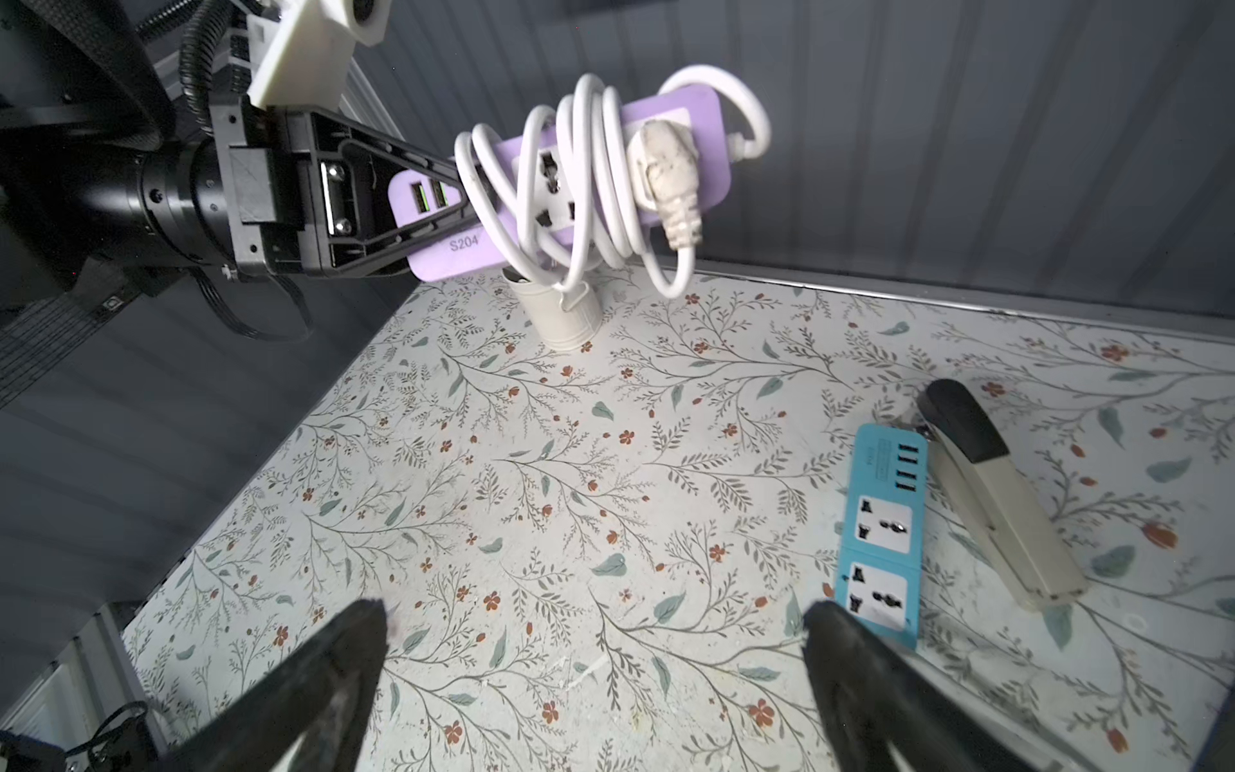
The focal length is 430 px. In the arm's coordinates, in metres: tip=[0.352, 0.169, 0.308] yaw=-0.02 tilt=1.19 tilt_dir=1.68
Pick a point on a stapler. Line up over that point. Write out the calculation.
Stapler: at (992, 496)
Spot straight below the gripper: (723, 729)
Gap right in the image ≈ 0.206 m
Gap up in the image ≈ 0.113 m
Image right, in the arm's axes = (cos(yaw), sin(yaw)) = (cos(-0.02), sin(-0.02)) = (1.000, -0.020)
Image up, in the arm's axes = (-sin(yaw), cos(yaw)) = (0.020, 1.000)
Move = gap right × image right + gap up × image up = 0.206 × (1.000, -0.020) + 0.113 × (0.020, 1.000) = (0.208, 0.109) m
Target = tip + move = (0.352, 0.169) + (0.208, 0.109) = (0.560, 0.278) m
Length of the move = √(0.208² + 0.109²) = 0.235 m
Lined up to begin with (within 0.02 m)? 0.235 ≥ 0.02, so no
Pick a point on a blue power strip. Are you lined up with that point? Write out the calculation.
Blue power strip: at (885, 507)
Spot straight below the gripper: (723, 729)
Gap right in the image ≈ 0.145 m
Gap up in the image ≈ 0.121 m
Image right, in the arm's axes = (cos(yaw), sin(yaw)) = (cos(-0.02), sin(-0.02)) = (1.000, -0.020)
Image up, in the arm's axes = (-sin(yaw), cos(yaw)) = (0.020, 1.000)
Move = gap right × image right + gap up × image up = 0.145 × (1.000, -0.020) + 0.121 × (0.020, 1.000) = (0.147, 0.118) m
Target = tip + move = (0.352, 0.169) + (0.147, 0.118) = (0.499, 0.287) m
Length of the move = √(0.147² + 0.118²) = 0.189 m
Lined up (within 0.02 m)? 0.189 ≥ 0.02, so no
